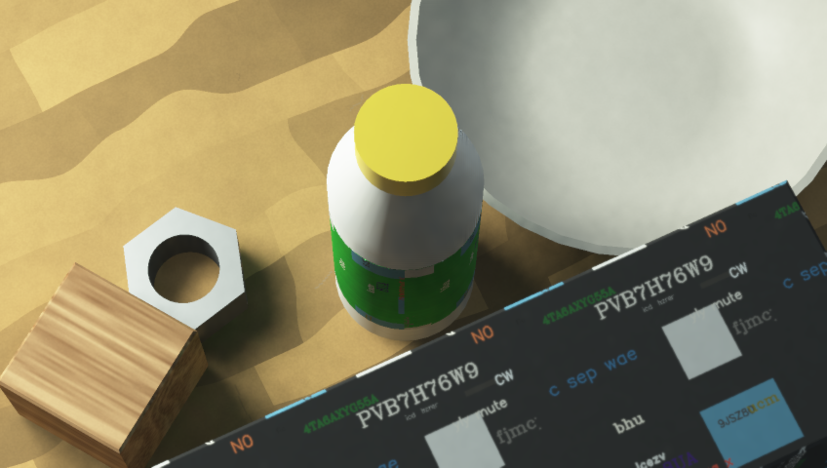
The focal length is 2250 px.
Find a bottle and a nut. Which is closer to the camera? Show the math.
Bottle: pixel (405, 214), depth ≈ 66.5 cm
Nut: pixel (189, 239), depth ≈ 77.0 cm
Comparison: 66.5 < 77.0
Answer: bottle
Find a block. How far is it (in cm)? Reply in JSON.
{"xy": [104, 370], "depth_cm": 72.3}
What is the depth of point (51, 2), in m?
0.81
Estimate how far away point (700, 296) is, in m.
0.48
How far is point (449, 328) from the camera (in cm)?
77.7
